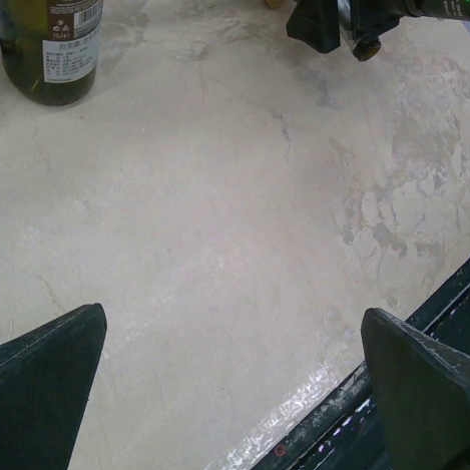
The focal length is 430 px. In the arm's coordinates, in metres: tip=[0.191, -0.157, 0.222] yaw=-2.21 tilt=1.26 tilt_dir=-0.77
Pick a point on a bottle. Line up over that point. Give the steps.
Bottle: pixel (46, 29)
Spot straight below the gripper: (142, 373)
Gap right in the picture ≈ -0.100 m
Gap up in the picture ≈ 0.212 m
Picture right, in the arm's axes = (cos(yaw), sin(yaw)) = (cos(-2.21), sin(-2.21)) = (-0.597, -0.803)
Picture up, in the arm's axes = (-sin(yaw), cos(yaw)) = (0.803, -0.597)
Move = gap right · picture right + gap up · picture up = -0.100 · (-0.597, -0.803) + 0.212 · (0.803, -0.597) = (0.230, -0.046) m
Target = tip + move = (0.191, -0.157) + (0.230, -0.046) = (0.421, -0.203) m
Distance to move = √(0.230² + (-0.046)²) = 0.235 m
Lined up already (within 0.02 m)? 0.235 ≥ 0.02, so no
